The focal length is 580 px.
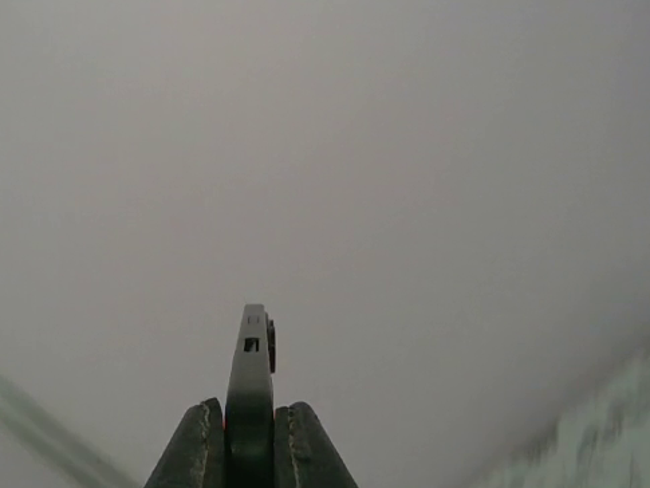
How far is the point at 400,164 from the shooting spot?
0.504m

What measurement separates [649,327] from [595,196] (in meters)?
0.126

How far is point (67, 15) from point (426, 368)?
0.450 m

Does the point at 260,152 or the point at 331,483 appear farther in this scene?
the point at 260,152

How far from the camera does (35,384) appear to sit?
57.9 centimetres

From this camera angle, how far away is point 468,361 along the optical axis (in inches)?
22.01

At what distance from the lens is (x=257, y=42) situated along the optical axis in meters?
0.469

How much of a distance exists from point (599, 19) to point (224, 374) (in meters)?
0.442

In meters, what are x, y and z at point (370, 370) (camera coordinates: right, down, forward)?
(0.040, 0.120, 0.567)

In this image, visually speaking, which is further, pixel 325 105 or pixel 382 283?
pixel 382 283

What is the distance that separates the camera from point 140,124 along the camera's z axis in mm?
490

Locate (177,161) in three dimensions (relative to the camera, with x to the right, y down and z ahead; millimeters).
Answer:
(-132, -73, 501)

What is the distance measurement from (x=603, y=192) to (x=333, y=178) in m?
0.219

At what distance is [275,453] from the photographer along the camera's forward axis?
76 millimetres

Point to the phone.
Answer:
[252,369]

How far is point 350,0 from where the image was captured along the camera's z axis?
460mm

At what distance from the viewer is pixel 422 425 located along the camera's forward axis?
0.582 meters

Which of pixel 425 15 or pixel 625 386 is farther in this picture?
pixel 625 386
